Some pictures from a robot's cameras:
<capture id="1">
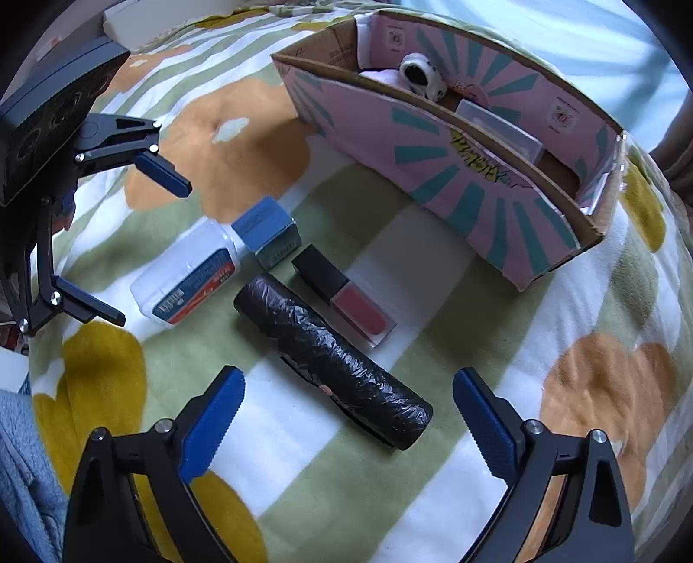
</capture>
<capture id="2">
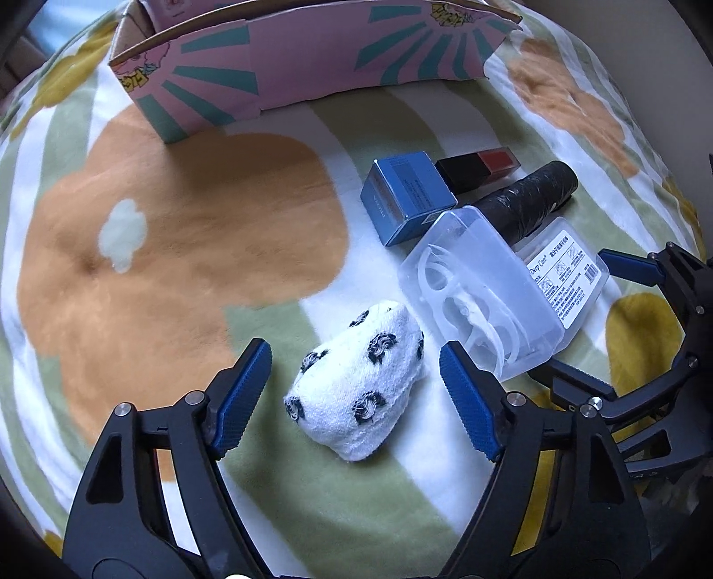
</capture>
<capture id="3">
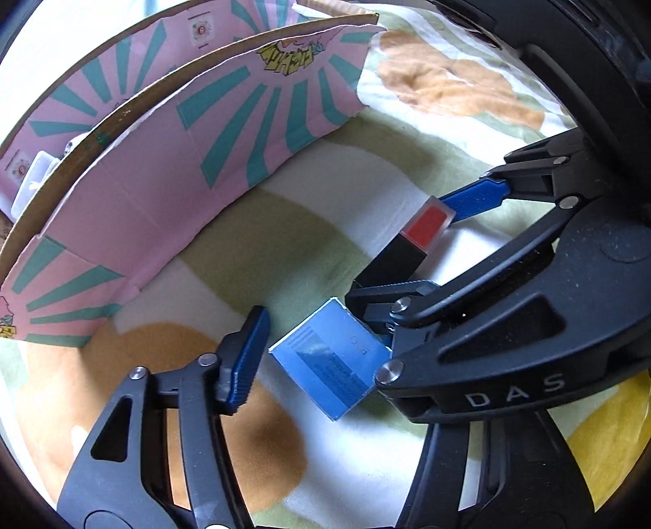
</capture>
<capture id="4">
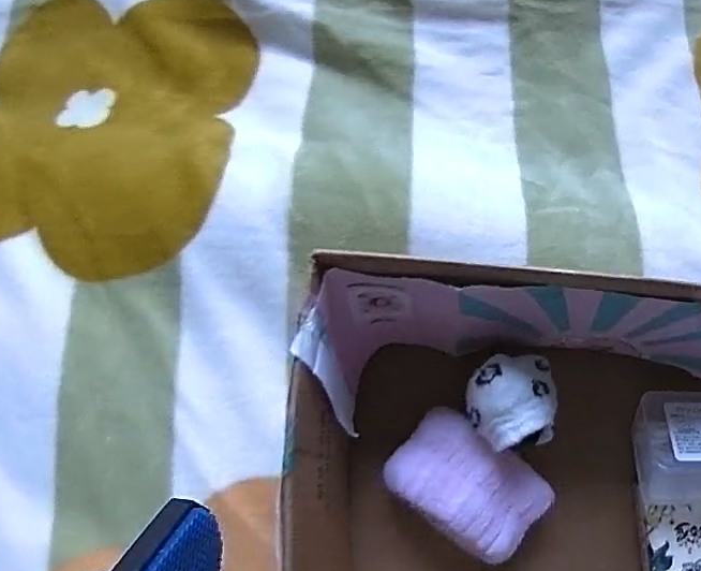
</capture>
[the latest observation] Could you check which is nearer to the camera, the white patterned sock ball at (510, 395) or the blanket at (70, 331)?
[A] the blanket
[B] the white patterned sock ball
B
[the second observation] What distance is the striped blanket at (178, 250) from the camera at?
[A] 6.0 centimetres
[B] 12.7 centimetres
B
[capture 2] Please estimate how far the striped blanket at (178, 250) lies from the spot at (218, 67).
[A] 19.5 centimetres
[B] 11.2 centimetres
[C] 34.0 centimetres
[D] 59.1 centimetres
B
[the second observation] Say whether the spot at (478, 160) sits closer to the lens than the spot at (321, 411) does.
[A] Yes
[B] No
B
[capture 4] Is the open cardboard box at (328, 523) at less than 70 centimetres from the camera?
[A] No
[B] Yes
B
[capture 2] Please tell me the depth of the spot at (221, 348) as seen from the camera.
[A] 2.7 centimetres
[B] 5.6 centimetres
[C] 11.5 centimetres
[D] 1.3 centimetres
C
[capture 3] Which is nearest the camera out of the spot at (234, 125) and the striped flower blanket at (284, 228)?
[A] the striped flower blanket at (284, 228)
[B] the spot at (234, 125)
B
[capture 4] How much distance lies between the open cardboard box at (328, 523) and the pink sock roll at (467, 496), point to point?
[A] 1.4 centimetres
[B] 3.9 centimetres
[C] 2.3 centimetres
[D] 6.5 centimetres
D
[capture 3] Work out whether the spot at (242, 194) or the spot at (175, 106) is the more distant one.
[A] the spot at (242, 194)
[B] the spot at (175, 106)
A
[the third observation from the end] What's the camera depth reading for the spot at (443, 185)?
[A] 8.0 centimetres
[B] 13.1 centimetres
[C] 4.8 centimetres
B
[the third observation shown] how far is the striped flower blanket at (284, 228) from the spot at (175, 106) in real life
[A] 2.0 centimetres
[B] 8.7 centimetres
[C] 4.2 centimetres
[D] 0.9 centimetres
B
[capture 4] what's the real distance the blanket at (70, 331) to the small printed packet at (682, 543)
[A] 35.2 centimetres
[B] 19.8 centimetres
A
